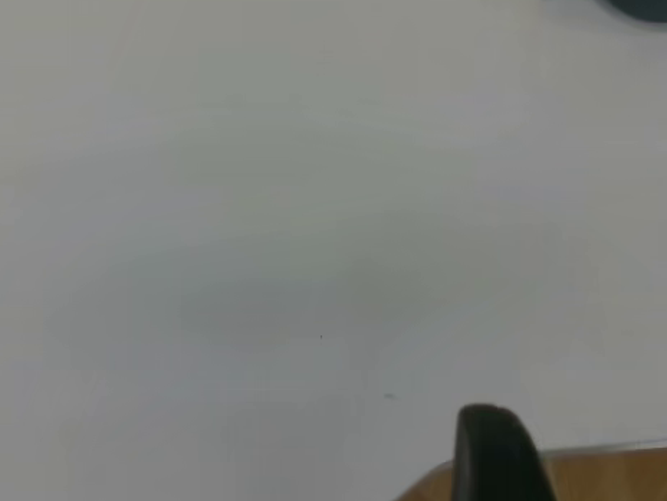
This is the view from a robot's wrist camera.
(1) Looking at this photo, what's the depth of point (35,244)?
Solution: 0.493 meters.
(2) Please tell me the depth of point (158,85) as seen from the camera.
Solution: 0.545 meters.
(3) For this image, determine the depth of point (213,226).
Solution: 0.506 meters.
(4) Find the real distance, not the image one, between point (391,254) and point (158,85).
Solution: 0.180 meters.
